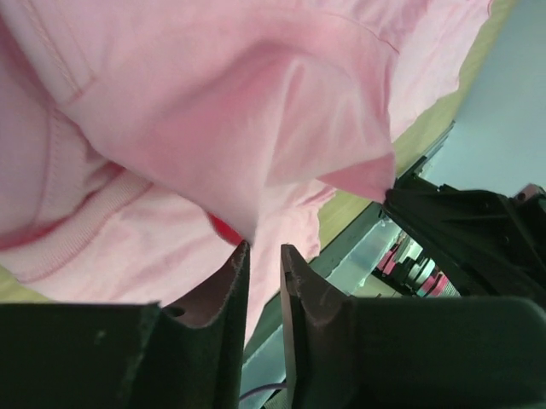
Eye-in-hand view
Q: Depth-wise, which is further back, the surface at column 167, row 43 or the surface at column 486, row 224?
1) the surface at column 486, row 224 2) the surface at column 167, row 43
A: 1
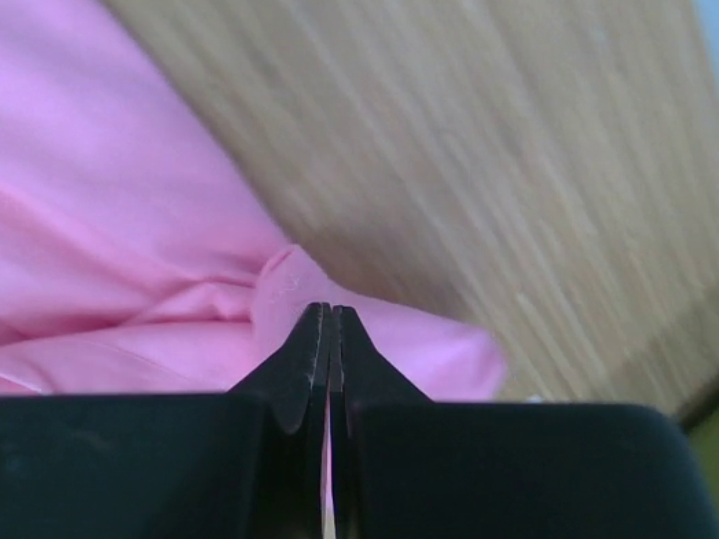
Q: Depth-wise, which is further back, the surface at column 503, row 116 or the surface at column 285, row 103?
1) the surface at column 503, row 116 2) the surface at column 285, row 103
A: 1
